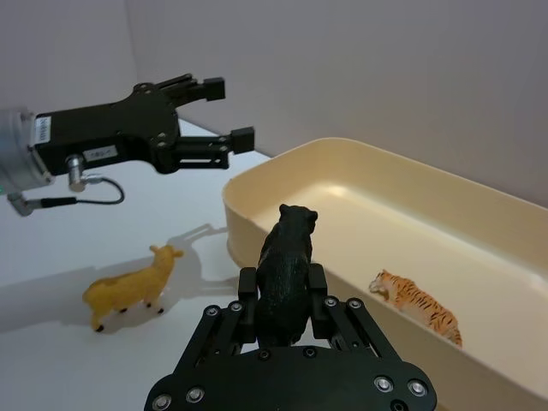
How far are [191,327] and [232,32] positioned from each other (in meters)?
0.47

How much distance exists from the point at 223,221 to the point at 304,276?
30.4cm

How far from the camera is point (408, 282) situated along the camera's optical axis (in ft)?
1.10

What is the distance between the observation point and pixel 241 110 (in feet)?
2.03

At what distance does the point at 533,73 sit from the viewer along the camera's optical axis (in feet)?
1.11

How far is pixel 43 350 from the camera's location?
0.948 feet

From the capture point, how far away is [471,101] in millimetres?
383

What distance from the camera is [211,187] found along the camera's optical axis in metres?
0.52

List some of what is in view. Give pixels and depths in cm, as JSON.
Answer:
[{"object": "striped tiger toy", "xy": [419, 309], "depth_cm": 31.7}]

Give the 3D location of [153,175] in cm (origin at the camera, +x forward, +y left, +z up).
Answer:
(54.0, 19.5, 4.9)

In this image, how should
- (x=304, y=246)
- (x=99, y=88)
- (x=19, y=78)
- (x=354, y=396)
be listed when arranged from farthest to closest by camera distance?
(x=99, y=88), (x=19, y=78), (x=304, y=246), (x=354, y=396)

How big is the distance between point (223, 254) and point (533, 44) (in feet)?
1.28

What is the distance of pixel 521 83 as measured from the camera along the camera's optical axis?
347 millimetres

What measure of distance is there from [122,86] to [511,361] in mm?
834

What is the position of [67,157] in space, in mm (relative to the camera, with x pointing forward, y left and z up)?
(230, 144, 34)

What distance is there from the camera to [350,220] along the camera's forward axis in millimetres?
469

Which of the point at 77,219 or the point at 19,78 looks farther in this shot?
the point at 19,78

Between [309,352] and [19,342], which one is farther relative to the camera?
[19,342]
